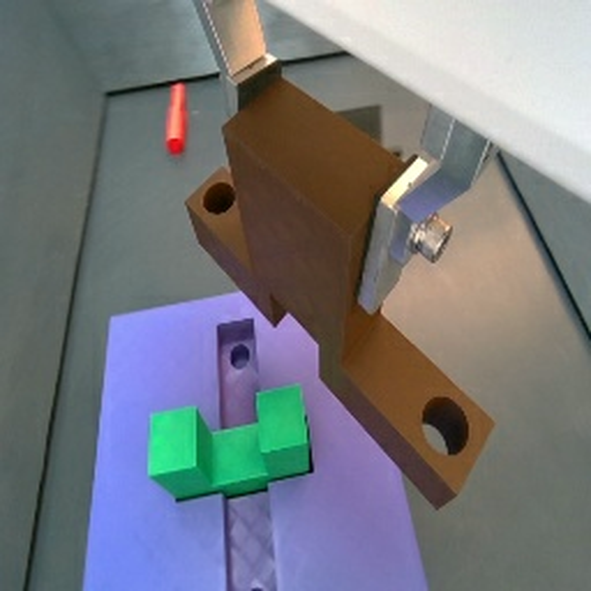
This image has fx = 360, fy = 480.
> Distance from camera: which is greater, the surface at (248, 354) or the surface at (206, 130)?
the surface at (206, 130)
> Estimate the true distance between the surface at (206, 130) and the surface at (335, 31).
48.2 centimeters
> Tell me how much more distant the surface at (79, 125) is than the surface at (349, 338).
32.4 centimeters
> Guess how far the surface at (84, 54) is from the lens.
54.5 centimeters
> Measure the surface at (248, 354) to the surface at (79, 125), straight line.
36.5 centimeters
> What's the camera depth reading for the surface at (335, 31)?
7.8 centimeters
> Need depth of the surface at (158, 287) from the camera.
41.2 centimeters
